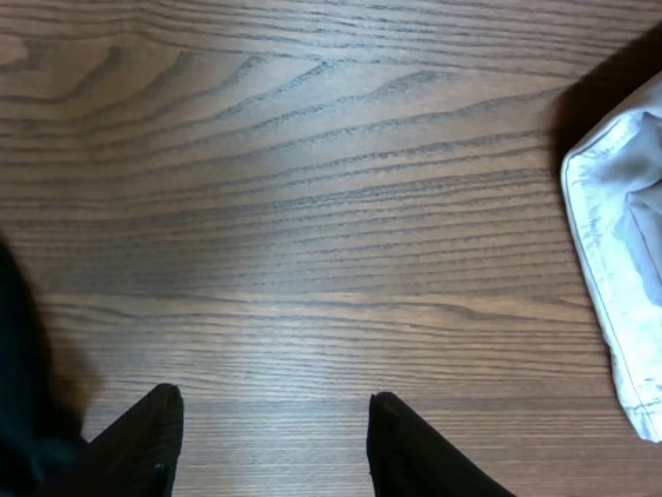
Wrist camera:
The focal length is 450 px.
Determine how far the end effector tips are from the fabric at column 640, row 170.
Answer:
About 244 mm.
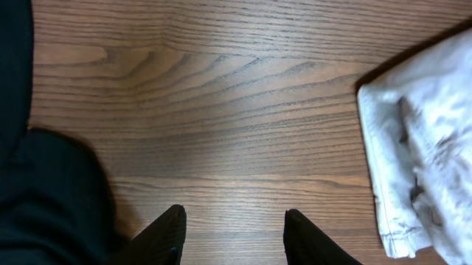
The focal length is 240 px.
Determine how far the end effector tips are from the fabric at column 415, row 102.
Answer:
About 221 mm.
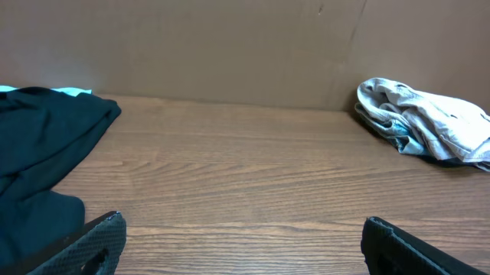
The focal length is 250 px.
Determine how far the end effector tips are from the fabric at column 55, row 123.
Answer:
About 431 mm.
